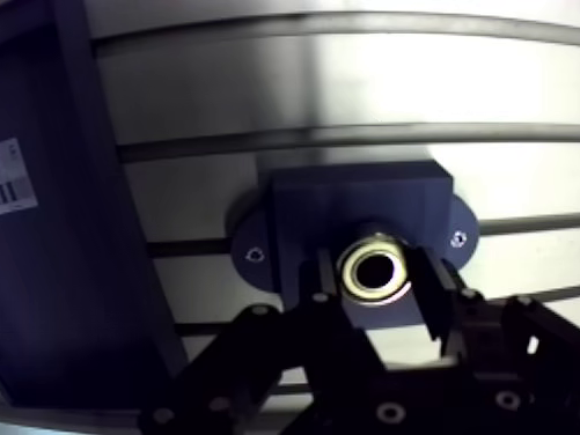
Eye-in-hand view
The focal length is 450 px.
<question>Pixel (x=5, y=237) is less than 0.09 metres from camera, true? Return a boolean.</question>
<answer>false</answer>
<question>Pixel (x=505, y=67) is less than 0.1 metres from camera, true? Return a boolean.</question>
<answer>false</answer>
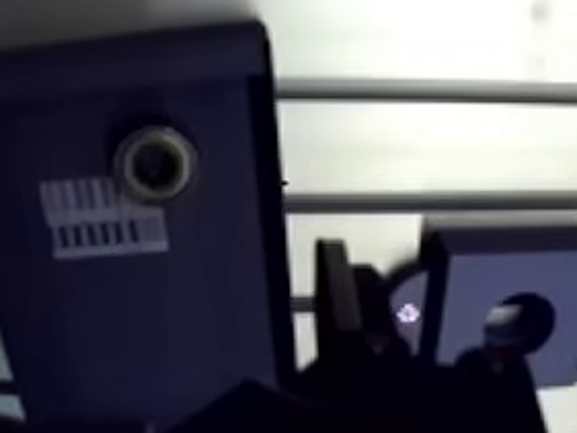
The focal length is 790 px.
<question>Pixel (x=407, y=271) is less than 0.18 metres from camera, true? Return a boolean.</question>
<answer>false</answer>
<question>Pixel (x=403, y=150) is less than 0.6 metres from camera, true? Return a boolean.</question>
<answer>true</answer>
